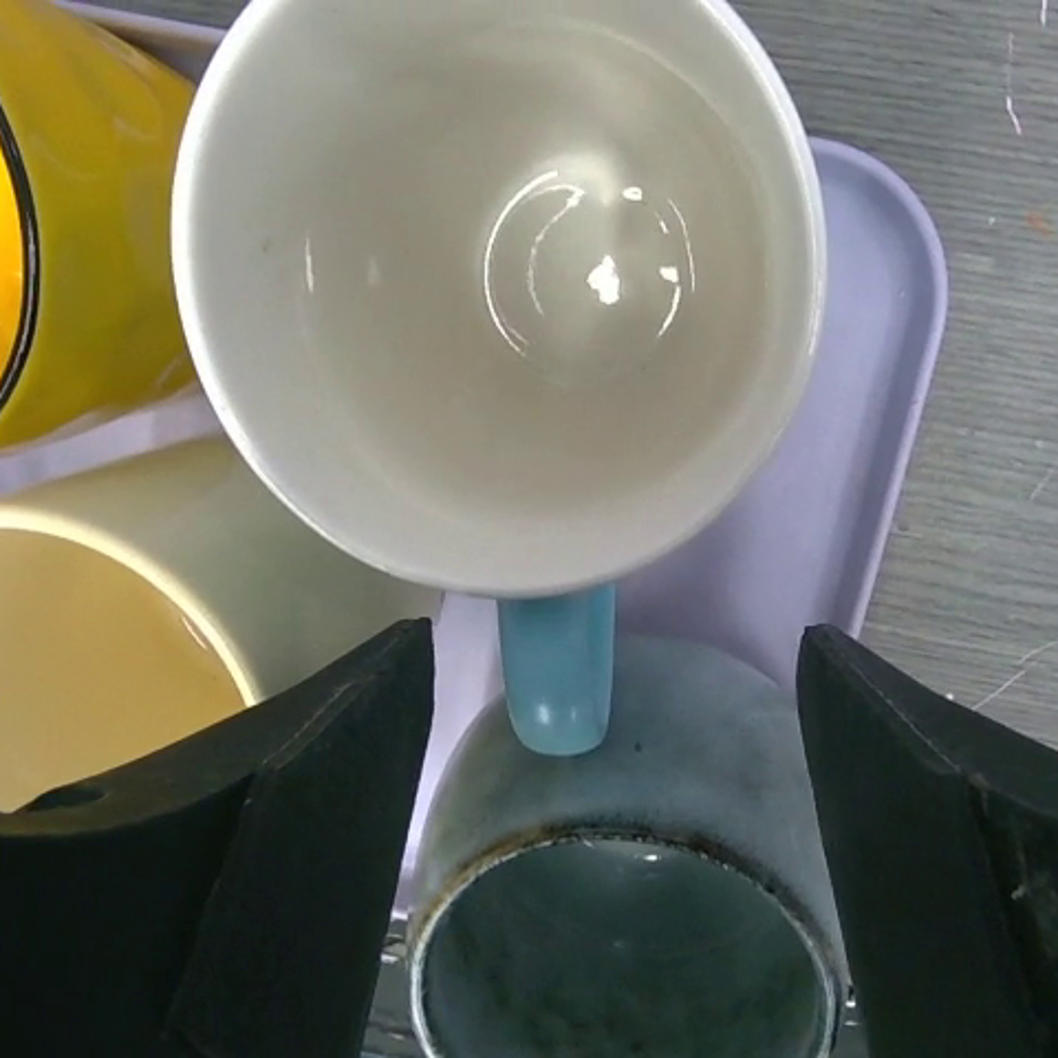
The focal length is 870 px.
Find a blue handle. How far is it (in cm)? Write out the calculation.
Pixel: (556, 640)
Endpoints: (503, 670), (611, 670)
Size in pixels = 611 - 503 = 108 px
Real size ≈ 1.8 cm
Distance = focal length * real size / size in pixels = 870 * 1.8 / 108 = 14.5 cm
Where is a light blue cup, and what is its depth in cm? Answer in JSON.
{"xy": [448, 214], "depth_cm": 16.1}
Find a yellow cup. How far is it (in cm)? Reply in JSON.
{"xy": [56, 122], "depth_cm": 13.3}
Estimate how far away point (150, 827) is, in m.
0.062
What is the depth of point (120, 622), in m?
0.194
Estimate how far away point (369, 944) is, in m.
0.112
